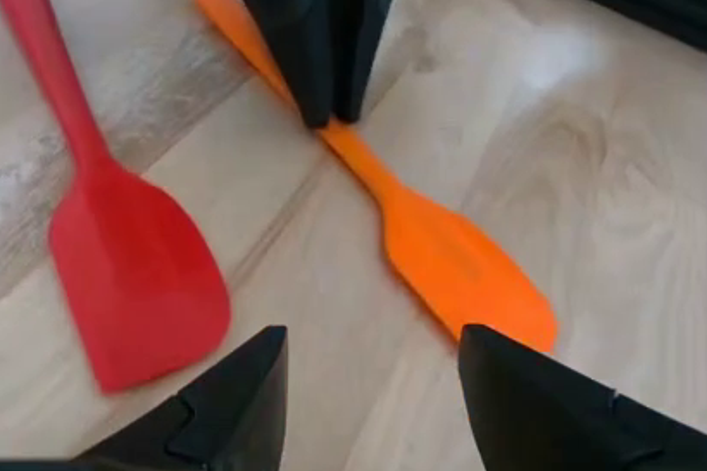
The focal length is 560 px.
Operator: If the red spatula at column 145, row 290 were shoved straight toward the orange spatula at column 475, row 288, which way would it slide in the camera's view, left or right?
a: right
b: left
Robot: a: right
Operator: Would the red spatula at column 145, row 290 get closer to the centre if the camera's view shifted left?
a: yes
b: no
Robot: a: yes
